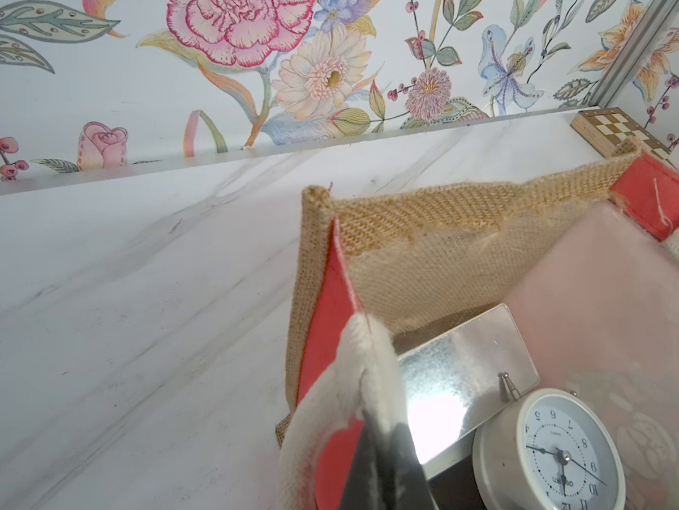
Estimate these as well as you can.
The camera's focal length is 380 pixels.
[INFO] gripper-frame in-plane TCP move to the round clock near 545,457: Right: 8.9 cm and down: 11.4 cm
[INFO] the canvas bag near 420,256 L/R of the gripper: Right
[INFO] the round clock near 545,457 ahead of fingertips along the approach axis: 7.5 cm
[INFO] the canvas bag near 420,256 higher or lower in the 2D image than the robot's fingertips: Higher
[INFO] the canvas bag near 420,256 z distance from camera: 18.1 cm
